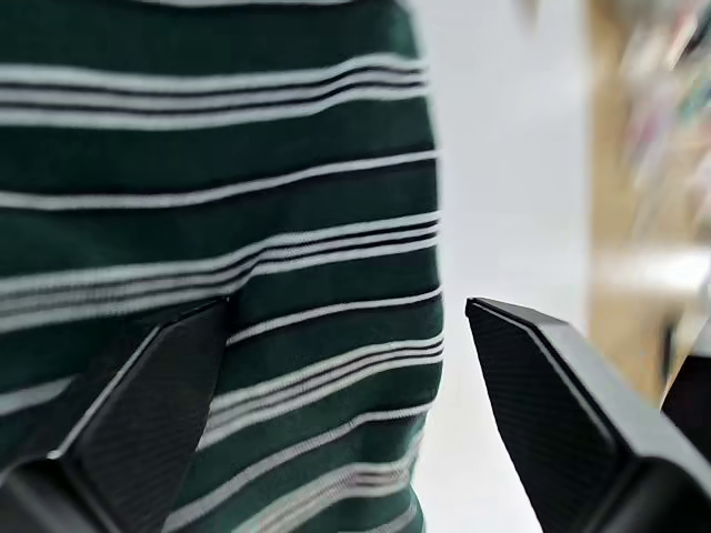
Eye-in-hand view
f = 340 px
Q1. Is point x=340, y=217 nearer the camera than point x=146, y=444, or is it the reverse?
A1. Point x=146, y=444.

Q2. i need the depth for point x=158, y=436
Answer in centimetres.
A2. Roughly 6.6 centimetres.

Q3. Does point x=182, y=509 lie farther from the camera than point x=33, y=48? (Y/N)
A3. Y.

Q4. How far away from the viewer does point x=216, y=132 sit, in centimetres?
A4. Roughly 8.8 centimetres.

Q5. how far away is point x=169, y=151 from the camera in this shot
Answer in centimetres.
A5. Roughly 8.3 centimetres.

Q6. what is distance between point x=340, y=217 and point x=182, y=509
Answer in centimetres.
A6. Roughly 9.6 centimetres.

